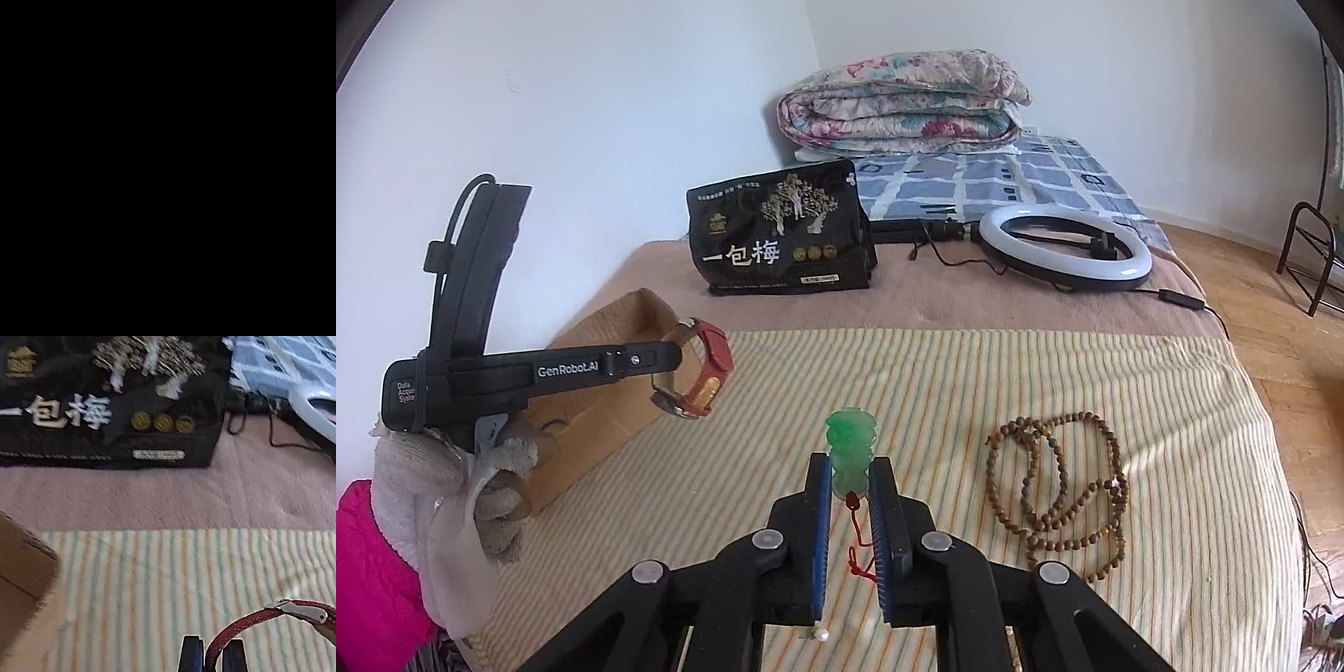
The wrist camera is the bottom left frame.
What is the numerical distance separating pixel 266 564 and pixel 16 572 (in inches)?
7.54

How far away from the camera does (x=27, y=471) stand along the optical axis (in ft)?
1.09

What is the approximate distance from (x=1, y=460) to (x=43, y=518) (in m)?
0.09

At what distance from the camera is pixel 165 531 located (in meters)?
0.30

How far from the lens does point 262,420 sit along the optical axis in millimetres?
477

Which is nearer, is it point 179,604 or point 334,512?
point 179,604

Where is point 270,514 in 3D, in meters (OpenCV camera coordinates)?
(0.097, 0.008, 0.345)

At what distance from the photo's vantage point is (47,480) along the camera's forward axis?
1.075 feet

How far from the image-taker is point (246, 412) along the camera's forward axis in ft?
1.55

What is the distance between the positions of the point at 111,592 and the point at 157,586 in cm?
3.3

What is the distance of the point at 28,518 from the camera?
29.1 centimetres

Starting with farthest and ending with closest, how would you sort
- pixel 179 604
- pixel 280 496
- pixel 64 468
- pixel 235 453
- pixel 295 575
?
pixel 235 453 > pixel 280 496 > pixel 64 468 > pixel 295 575 > pixel 179 604

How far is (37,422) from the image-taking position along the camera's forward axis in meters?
0.32

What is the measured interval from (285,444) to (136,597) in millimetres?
290

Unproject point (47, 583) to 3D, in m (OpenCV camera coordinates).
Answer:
(-0.072, 0.045, 0.210)

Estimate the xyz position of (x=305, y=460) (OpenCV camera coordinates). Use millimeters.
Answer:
(164, -56, 427)

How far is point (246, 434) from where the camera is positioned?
44.3 centimetres

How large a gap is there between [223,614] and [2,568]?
15.6 cm

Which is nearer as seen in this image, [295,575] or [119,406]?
[295,575]

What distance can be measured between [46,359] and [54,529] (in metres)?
0.14

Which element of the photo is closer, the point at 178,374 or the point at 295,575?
the point at 295,575

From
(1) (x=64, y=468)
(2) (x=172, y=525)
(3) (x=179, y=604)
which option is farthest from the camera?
(1) (x=64, y=468)

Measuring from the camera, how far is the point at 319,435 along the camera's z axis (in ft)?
1.43
